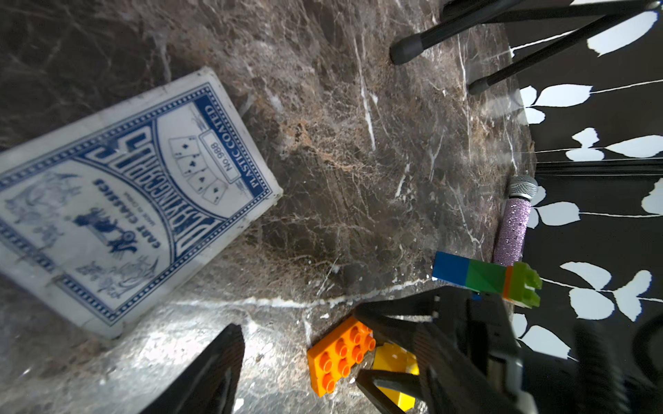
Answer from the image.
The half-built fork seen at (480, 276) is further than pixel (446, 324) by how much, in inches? 4.5
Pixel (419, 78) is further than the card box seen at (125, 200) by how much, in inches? 6.4
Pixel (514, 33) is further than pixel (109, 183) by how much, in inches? 15.0
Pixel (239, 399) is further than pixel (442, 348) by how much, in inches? 2.5
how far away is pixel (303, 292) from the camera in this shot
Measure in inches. 6.5
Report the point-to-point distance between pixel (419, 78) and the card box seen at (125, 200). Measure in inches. 10.6
